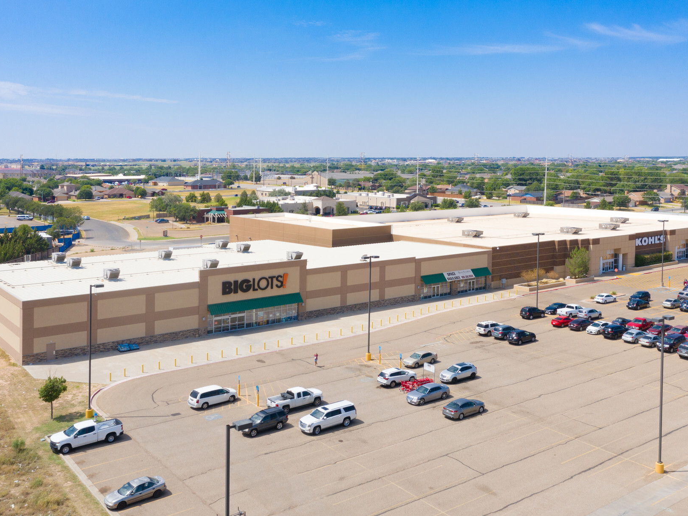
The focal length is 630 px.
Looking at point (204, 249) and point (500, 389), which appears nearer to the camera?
point (500, 389)

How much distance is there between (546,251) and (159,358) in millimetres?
47944

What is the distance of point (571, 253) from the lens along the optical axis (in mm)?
74653

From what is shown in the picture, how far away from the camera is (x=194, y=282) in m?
51.7

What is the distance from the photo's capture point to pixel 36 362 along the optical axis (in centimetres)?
4484

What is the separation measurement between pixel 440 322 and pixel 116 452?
106 ft

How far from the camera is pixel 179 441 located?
31851 mm

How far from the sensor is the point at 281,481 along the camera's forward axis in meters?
27.5

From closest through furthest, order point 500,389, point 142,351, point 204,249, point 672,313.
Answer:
point 500,389 < point 142,351 < point 672,313 < point 204,249

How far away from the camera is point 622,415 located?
34504mm

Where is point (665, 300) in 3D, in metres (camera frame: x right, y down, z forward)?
(32.15, 4.28, 61.29)

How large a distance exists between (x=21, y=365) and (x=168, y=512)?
81.2ft

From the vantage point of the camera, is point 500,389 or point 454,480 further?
point 500,389

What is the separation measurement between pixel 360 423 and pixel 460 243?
43.6 metres

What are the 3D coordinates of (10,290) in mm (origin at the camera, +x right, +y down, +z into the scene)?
(-24876, 2436, 48411)

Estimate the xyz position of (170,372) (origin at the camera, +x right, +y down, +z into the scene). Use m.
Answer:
(-11.62, 7.66, 42.86)

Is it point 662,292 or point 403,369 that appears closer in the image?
point 403,369

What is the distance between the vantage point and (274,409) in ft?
110

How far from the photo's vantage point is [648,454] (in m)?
29.6

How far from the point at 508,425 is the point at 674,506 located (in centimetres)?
970

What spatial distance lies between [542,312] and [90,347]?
39021 mm

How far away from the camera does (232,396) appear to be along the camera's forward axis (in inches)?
1472

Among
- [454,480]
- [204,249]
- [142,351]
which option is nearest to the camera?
[454,480]
